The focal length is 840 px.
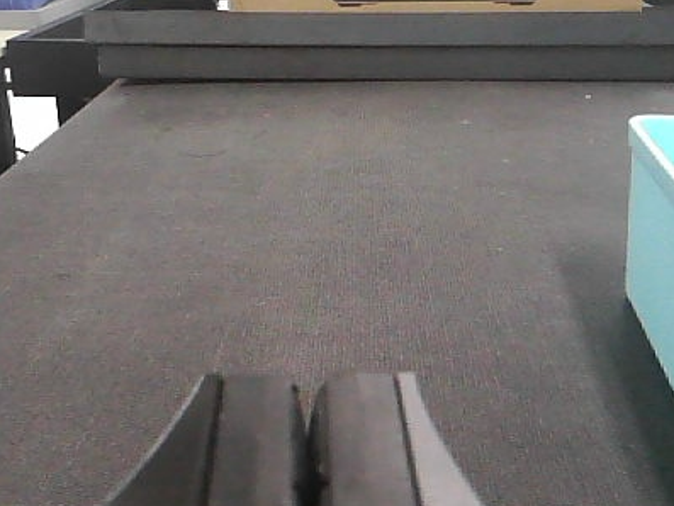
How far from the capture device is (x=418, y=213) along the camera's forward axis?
60.5 centimetres

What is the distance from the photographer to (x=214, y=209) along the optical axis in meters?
0.62

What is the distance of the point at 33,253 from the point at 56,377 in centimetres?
16.4

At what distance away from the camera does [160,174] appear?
0.69m

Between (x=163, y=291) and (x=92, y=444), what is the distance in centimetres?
14.4

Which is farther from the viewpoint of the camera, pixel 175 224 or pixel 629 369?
pixel 175 224

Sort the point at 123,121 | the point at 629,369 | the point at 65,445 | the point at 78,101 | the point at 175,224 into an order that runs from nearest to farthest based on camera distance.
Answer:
the point at 65,445, the point at 629,369, the point at 175,224, the point at 123,121, the point at 78,101

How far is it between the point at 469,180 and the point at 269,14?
0.38 m

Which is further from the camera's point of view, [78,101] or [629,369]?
[78,101]

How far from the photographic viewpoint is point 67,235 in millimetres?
577

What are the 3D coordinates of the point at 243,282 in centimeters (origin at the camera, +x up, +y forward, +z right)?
(-1.8, 50.7, -5.7)

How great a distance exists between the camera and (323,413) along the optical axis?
0.320 feet

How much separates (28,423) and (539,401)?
0.765ft

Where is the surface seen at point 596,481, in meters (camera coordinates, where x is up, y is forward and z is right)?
(-0.090, 0.350, 0.103)

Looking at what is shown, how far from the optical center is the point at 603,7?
91.8cm

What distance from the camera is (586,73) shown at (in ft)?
3.06

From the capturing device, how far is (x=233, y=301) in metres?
0.48

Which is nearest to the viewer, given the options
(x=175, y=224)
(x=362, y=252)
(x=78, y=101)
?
(x=362, y=252)

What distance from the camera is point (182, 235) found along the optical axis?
0.57 meters

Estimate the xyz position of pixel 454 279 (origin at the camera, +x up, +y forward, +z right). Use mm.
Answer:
(-16, 511, 70)

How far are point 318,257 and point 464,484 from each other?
0.45m

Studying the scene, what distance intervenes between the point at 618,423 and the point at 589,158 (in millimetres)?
365

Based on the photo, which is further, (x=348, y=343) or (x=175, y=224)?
(x=175, y=224)
